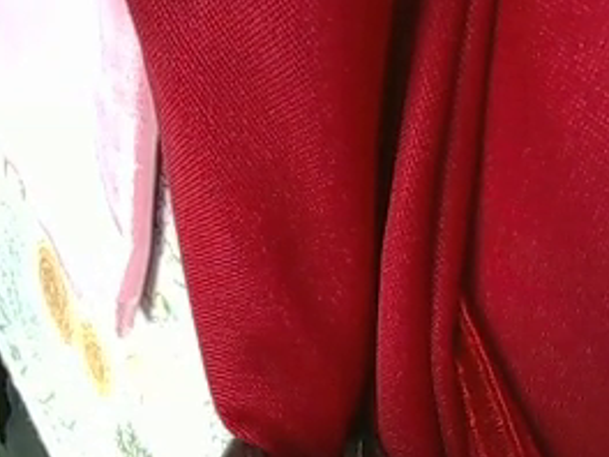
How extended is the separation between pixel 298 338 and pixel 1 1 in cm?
20.2

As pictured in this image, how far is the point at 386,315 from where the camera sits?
12.3 cm

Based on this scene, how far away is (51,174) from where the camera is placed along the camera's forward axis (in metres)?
0.294

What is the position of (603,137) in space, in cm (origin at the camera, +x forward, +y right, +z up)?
(9.9, 3.2, 1.0)

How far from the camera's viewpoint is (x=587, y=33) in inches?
3.91

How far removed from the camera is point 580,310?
107 mm

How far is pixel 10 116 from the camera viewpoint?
12.59 inches

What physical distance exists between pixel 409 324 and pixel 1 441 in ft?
1.511

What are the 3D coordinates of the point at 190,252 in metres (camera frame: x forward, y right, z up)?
(0.132, -0.016, -0.004)

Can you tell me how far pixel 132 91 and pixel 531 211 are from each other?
121mm

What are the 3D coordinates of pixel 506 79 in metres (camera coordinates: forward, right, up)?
(0.111, 0.024, 0.018)

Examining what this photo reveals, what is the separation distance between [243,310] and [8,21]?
0.633 ft

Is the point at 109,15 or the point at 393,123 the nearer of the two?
the point at 393,123

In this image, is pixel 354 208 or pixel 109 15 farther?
pixel 109 15

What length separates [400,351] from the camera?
0.404ft

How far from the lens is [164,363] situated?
24.5 centimetres

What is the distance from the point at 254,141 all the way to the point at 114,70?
0.107 m

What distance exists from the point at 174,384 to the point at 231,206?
0.130 m

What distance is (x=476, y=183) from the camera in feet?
0.391

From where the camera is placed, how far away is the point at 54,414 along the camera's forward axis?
0.387 m
